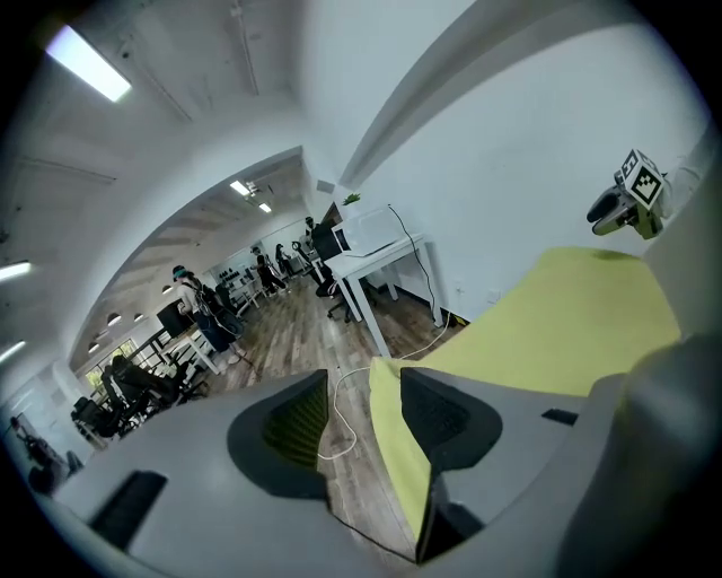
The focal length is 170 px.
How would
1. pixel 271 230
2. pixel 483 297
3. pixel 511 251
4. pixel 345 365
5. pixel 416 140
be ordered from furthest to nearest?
pixel 271 230
pixel 345 365
pixel 483 297
pixel 416 140
pixel 511 251

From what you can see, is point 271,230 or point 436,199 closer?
point 436,199

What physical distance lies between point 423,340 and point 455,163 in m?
1.140

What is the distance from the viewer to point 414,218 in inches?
44.23

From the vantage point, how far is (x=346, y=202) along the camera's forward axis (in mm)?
1099

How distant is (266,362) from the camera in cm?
173.9

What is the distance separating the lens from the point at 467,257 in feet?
2.836

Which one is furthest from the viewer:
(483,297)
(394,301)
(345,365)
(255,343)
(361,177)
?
(255,343)

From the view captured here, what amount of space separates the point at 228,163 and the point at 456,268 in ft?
8.051

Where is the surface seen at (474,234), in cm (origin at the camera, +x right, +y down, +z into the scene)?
(56.0, -26.9, 74.7)

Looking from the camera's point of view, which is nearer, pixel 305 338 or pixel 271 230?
pixel 305 338

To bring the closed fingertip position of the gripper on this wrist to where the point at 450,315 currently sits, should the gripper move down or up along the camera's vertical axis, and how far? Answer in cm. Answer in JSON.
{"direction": "down", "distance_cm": 16.6}

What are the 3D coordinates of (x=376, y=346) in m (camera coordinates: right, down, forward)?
(0.115, 0.490, 1.391)

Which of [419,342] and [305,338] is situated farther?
[305,338]

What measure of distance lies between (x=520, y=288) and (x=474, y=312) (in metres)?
0.809

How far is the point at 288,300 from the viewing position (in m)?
3.736

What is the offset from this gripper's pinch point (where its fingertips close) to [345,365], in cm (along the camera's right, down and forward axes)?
(-14.5, 57.7, 120.5)

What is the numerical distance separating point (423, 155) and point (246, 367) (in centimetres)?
269.0

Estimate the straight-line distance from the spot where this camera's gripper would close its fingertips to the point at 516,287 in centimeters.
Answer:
40.0

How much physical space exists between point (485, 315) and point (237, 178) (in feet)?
8.316

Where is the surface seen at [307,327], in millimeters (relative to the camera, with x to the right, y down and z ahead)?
(-731, 532, 2171)

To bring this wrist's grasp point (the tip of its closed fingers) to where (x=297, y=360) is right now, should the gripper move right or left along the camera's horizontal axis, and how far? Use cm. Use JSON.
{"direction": "left", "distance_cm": 66.9}

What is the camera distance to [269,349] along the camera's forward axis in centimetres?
201.9

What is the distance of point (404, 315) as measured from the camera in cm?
158.6

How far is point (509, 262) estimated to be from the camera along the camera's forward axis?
2.064 feet

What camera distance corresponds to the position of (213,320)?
1734 millimetres

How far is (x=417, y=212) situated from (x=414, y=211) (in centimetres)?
3.3
